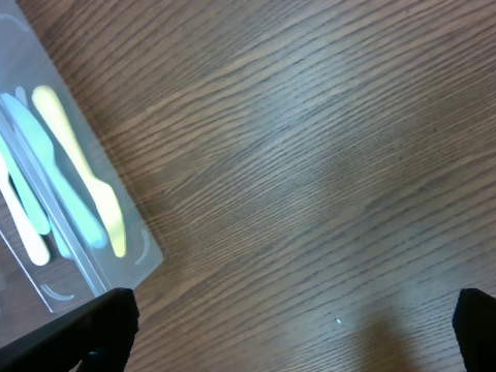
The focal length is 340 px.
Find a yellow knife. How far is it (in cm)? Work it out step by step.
Location: (43, 96)
Endpoints: (40, 85), (125, 243)
Span in the image = sqrt((125 - 40)^2 + (243 - 85)^2) = 179 px
True span ≈ 16.6 cm
Depth = focal length * true span / span in the image = 340 * 16.6 / 179 = 31.5 cm
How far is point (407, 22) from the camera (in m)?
0.26
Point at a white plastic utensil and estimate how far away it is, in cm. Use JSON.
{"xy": [32, 242], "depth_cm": 34.5}
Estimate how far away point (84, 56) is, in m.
0.31
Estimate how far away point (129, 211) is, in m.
0.33
